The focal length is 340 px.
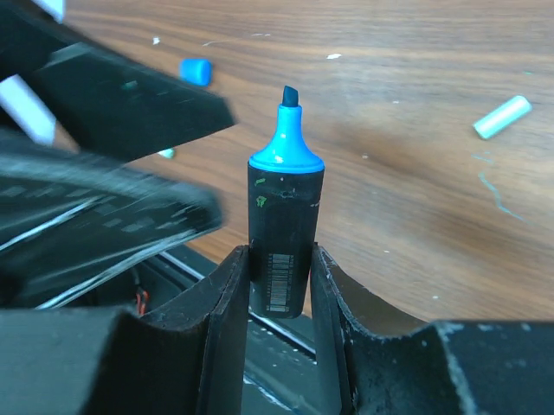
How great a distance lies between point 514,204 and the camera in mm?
224

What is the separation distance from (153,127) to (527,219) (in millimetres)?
233

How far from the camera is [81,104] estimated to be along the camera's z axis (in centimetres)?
14.3

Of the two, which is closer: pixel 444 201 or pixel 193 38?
pixel 444 201

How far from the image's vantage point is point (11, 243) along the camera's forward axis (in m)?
0.097

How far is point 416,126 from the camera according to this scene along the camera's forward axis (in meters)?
0.252

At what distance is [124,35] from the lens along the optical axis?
1.397ft

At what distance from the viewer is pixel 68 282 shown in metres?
0.104

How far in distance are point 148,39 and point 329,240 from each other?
1.062 ft

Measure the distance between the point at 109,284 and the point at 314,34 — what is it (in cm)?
34.8

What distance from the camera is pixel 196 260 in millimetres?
395

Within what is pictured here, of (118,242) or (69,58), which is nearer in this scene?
(118,242)

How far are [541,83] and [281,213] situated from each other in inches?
7.92

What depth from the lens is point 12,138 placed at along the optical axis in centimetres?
8.5

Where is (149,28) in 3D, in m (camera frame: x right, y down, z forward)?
(-0.160, -0.218, 0.399)

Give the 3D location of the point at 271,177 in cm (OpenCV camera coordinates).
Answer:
(-0.4, -1.2, 11.6)

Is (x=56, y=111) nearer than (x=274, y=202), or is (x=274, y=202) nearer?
(x=274, y=202)
